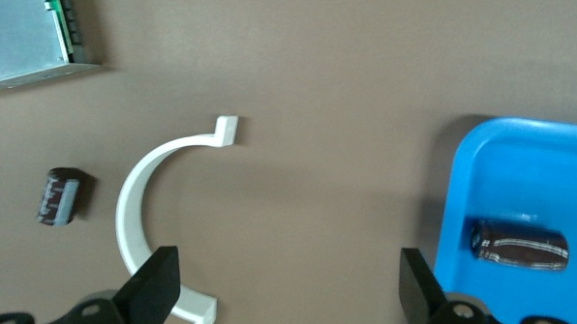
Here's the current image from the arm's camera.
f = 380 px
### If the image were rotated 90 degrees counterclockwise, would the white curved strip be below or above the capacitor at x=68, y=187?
above

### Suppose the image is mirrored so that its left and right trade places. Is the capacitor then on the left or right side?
right

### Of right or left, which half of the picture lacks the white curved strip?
right

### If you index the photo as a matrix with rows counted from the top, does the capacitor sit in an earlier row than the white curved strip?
yes

